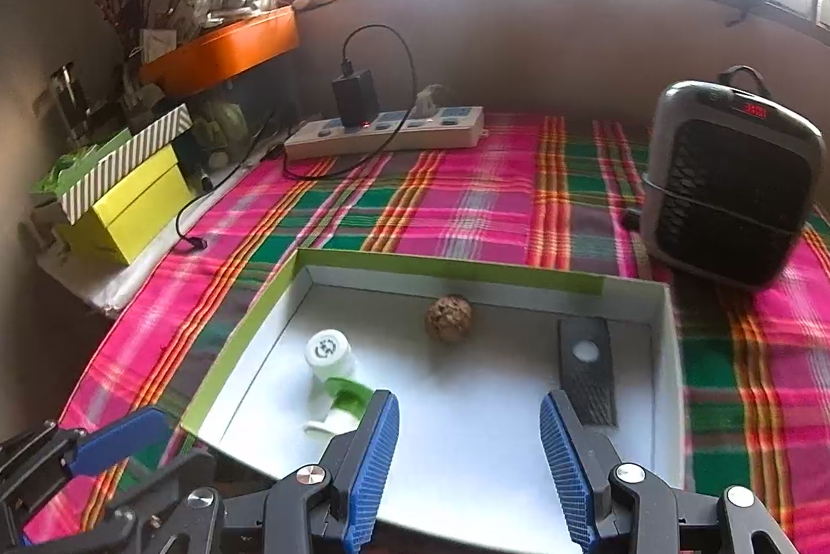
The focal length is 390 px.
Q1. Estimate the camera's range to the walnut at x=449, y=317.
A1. 209 mm

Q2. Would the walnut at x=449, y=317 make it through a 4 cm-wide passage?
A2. yes

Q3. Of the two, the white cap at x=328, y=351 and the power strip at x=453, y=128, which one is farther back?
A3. the power strip

